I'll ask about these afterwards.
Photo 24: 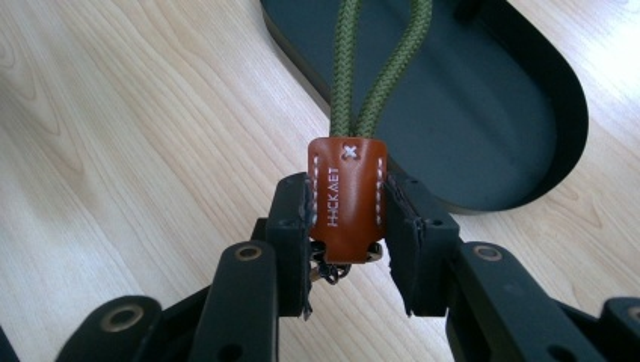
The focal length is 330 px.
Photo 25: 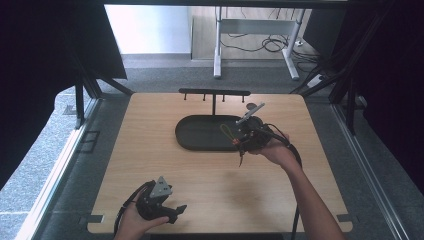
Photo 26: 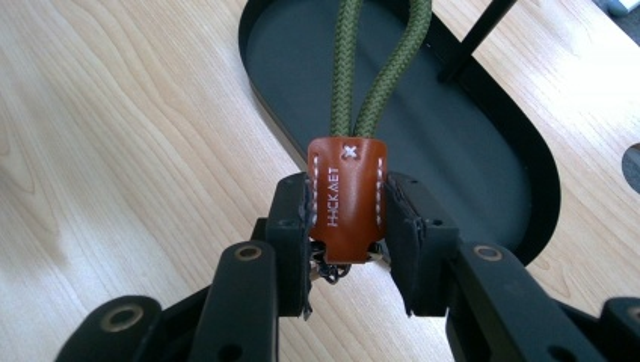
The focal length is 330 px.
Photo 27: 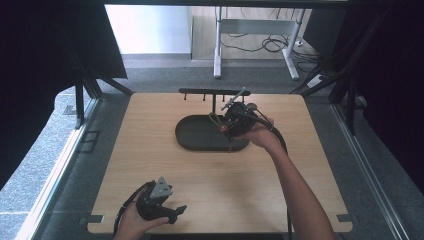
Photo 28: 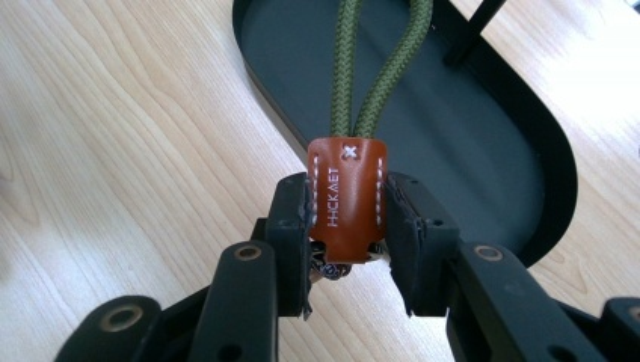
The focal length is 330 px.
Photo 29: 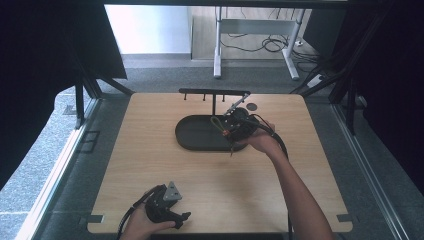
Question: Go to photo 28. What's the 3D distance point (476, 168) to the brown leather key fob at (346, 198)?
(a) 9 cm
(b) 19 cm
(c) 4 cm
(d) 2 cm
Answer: b

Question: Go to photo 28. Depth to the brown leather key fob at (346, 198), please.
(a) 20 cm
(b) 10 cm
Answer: b

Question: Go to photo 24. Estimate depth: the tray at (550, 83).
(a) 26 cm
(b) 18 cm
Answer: a

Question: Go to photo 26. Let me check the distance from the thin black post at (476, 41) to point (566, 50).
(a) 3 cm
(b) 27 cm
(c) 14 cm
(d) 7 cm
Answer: c

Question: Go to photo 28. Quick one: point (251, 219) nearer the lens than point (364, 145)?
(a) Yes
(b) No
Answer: b

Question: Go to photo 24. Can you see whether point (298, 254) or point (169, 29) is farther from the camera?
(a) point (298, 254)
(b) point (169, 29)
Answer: b

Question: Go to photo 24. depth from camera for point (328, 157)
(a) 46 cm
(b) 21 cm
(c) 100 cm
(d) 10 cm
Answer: d

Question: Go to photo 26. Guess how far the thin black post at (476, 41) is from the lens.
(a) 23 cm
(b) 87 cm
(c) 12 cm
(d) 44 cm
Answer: a

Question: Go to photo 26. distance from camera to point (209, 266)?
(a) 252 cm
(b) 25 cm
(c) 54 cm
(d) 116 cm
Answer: b

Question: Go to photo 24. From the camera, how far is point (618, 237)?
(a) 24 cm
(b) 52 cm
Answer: a

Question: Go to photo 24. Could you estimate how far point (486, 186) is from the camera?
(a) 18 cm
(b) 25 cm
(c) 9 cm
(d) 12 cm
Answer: b

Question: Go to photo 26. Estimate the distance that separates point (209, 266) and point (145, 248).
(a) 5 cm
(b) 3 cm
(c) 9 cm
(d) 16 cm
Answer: a

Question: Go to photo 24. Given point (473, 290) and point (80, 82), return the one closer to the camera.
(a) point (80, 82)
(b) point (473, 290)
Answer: b

